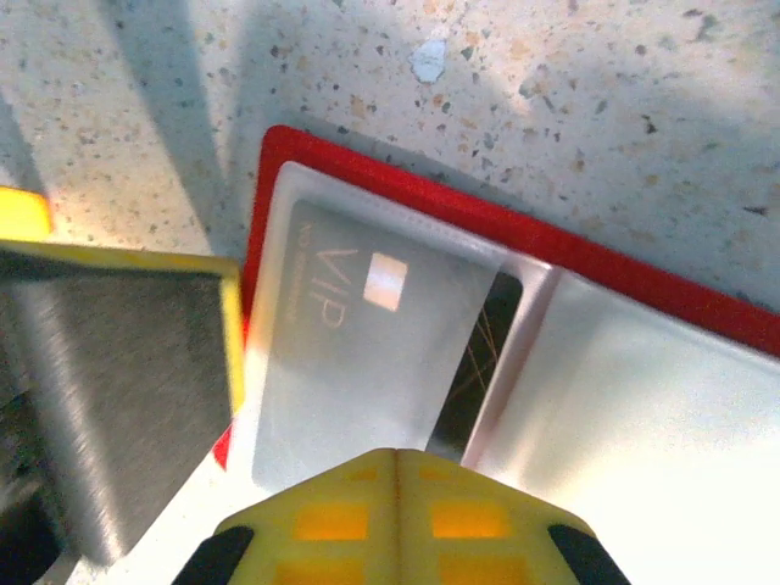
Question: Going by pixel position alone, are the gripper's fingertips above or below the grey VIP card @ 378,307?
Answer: Below.

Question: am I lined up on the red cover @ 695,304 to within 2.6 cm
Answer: No.

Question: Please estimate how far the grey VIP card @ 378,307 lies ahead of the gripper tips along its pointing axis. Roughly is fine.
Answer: 3 cm.

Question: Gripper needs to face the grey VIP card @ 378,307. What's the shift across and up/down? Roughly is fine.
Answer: 0 cm to the left and 2 cm up.

